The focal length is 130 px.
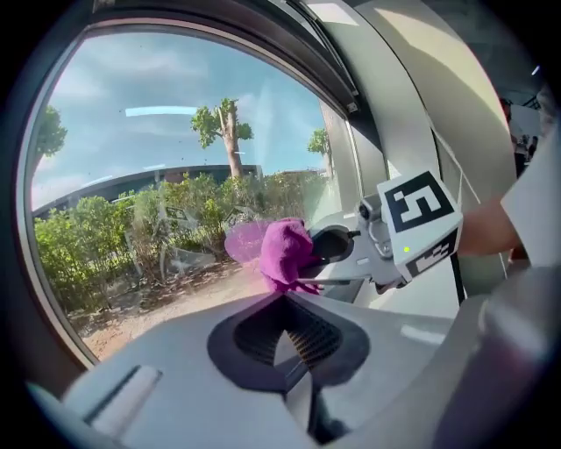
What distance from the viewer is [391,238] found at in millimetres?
98

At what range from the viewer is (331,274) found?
14.7 cm

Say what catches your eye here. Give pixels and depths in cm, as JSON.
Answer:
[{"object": "cloth", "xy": [285, 249], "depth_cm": 14.3}]

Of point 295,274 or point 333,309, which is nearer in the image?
point 333,309

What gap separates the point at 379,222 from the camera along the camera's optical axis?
0.131 m

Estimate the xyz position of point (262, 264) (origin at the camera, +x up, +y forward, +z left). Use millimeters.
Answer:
(-45, 155, 25)

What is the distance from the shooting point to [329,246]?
0.184m

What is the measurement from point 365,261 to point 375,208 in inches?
2.40

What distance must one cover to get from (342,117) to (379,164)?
0.941ft

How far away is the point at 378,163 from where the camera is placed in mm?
478

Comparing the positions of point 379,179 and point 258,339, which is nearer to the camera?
point 258,339

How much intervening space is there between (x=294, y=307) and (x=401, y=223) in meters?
0.116

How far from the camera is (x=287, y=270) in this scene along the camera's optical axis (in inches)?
5.72

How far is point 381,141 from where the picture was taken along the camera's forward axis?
0.455m

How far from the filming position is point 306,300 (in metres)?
0.089

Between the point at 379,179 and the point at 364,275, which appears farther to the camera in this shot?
the point at 379,179

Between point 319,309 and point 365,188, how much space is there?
0.633 m

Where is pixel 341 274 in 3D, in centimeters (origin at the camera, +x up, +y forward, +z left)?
(-5.5, 14.1, -6.7)
